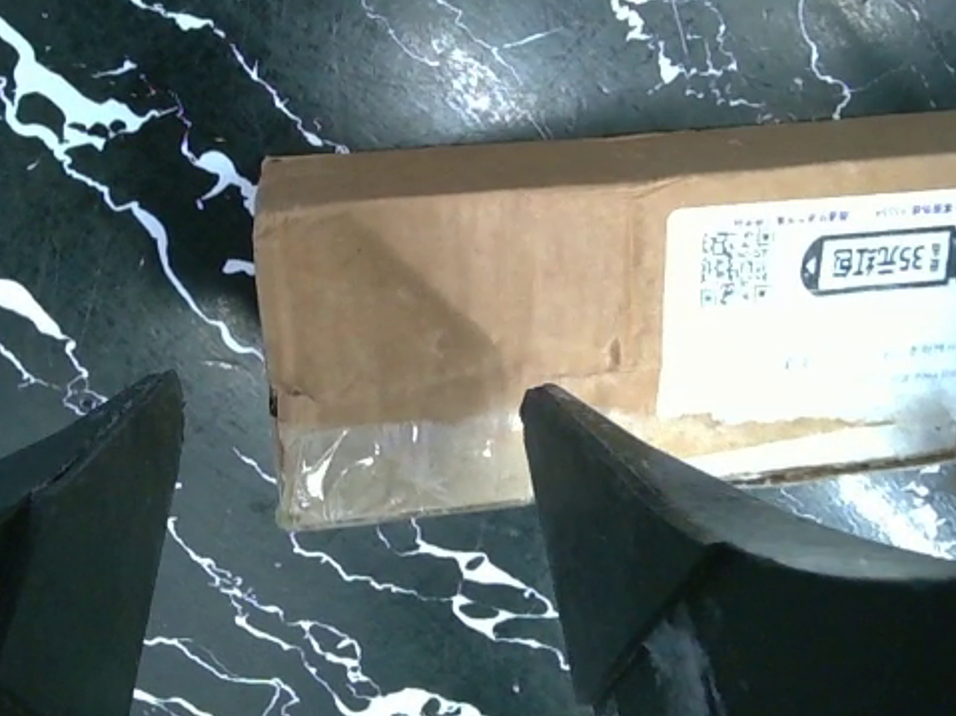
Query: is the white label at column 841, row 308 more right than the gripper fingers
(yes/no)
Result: Yes.
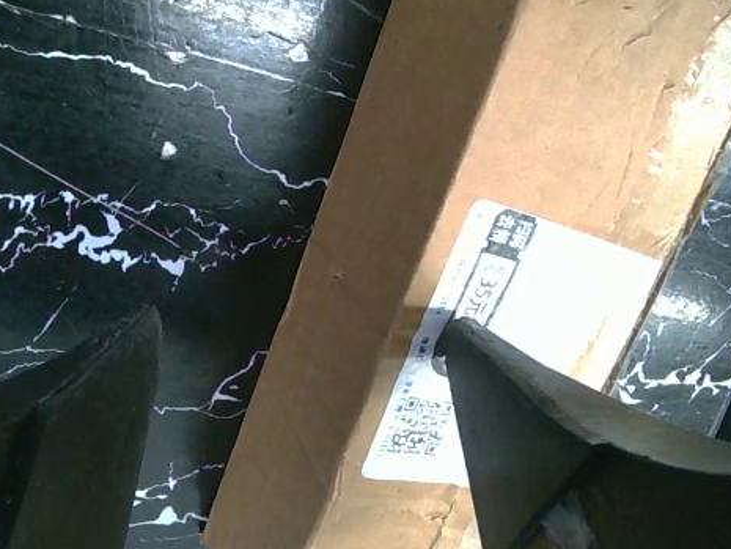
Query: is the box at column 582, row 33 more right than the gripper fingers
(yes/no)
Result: Yes.
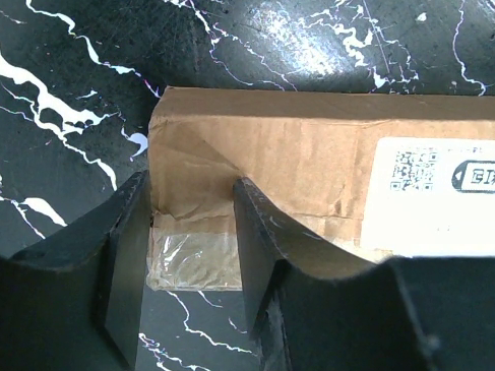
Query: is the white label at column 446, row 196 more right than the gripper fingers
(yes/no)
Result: Yes.
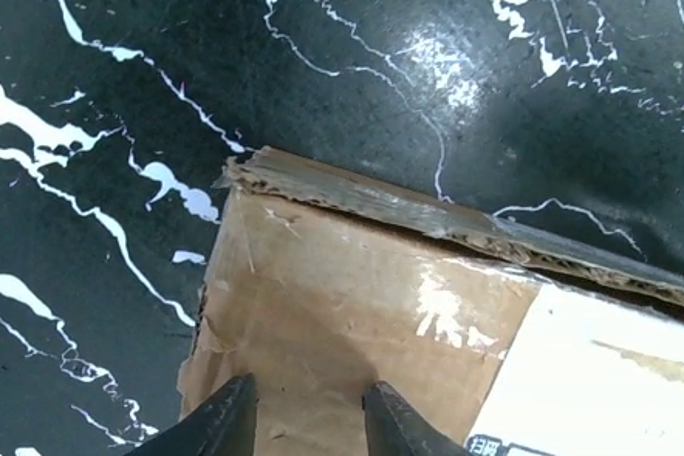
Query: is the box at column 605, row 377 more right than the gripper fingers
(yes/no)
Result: Yes.
